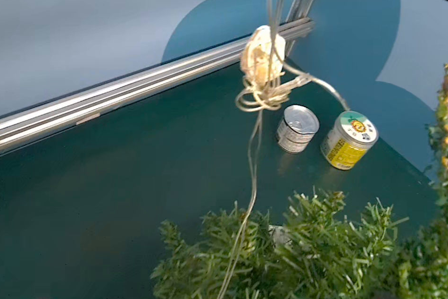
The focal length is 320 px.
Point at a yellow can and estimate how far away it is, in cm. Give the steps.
Location: (352, 136)
Opposite edges: (328, 160), (367, 119)
Apparent size = √((367 - 328)² + (160 - 119)²) = 57 px
Physical size ≈ 11.0 cm
Distance = focal length × physical size / apparent size = 320 × 11.0 / 57 = 61.8 cm
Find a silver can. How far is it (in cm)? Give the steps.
Location: (299, 124)
Opposite edges: (282, 148), (308, 109)
Apparent size = √((308 - 282)² + (148 - 109)²) = 47 px
Physical size ≈ 9.2 cm
Distance = focal length × physical size / apparent size = 320 × 9.2 / 47 = 62.6 cm
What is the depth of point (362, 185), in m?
0.645
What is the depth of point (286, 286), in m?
0.201
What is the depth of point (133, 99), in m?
0.623
